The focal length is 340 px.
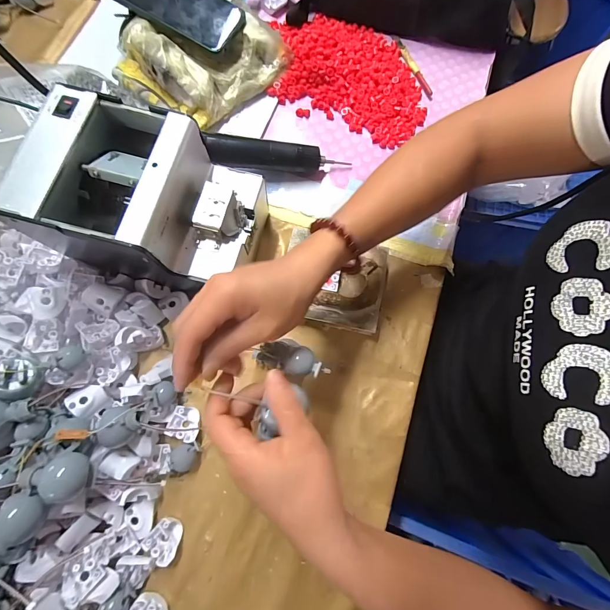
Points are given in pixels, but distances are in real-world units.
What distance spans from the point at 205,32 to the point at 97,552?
0.596 m

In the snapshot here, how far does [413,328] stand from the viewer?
0.396 meters

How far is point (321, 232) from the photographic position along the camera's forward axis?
261 millimetres

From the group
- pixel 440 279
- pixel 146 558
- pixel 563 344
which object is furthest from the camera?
pixel 440 279

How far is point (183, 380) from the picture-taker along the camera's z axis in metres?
0.225

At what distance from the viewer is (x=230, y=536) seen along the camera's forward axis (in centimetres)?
34.9

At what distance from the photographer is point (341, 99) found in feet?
1.511

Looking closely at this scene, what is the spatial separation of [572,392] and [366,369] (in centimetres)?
21.6

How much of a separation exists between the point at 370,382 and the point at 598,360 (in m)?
0.226

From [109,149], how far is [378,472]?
1.356 ft

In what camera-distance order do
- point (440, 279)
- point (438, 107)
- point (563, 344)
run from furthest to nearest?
point (438, 107), point (440, 279), point (563, 344)

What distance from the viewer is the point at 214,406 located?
240 mm

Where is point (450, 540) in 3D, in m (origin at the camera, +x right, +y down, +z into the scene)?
(0.204, 0.326, 0.479)

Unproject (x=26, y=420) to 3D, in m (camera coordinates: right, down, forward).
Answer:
(-0.245, 0.101, 0.314)

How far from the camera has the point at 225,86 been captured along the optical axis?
438 millimetres

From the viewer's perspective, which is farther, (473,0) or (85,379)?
(473,0)

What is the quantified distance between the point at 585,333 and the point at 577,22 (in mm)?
1685

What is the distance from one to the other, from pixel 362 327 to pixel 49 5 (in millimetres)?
716

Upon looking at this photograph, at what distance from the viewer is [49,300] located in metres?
0.355

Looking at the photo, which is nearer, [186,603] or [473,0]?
[186,603]

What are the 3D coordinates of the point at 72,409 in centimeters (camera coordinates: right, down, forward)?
(-22.5, 10.1, 34.4)

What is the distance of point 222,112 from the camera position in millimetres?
441
